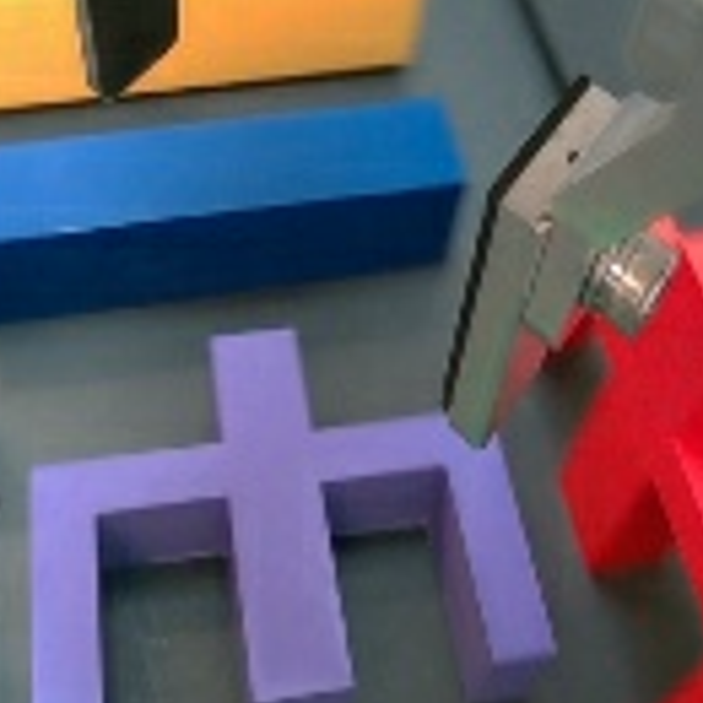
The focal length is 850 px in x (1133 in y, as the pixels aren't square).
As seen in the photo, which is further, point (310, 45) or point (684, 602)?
point (310, 45)

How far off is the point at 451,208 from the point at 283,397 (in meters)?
0.101

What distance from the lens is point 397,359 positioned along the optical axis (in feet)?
1.120

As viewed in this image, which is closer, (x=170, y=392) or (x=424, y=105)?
(x=170, y=392)

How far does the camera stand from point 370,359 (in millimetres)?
339

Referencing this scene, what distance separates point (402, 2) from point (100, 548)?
23.5cm

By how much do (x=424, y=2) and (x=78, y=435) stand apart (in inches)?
10.06

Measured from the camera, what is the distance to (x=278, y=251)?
1.101 ft

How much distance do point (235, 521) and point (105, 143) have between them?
0.429 ft

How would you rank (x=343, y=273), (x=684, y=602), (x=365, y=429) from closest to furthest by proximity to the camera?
1. (x=365, y=429)
2. (x=684, y=602)
3. (x=343, y=273)

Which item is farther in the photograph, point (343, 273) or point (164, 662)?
point (343, 273)

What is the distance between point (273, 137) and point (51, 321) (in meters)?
0.104

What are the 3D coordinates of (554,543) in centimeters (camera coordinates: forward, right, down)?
(31.4, 7.2, 5.2)

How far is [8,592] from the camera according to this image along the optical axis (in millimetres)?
272

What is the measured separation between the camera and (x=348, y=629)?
0.940 ft

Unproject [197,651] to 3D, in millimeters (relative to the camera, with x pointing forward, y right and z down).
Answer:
(274, -51, 75)

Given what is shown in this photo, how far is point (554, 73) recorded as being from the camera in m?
0.432

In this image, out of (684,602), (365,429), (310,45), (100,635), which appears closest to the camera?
(100,635)

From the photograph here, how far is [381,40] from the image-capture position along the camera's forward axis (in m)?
0.405

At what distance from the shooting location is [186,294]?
0.337 metres

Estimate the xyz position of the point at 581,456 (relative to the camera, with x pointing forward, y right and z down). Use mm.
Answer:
(309, 80, 28)

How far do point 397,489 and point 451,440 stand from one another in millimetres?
22

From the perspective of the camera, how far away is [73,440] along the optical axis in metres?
0.302
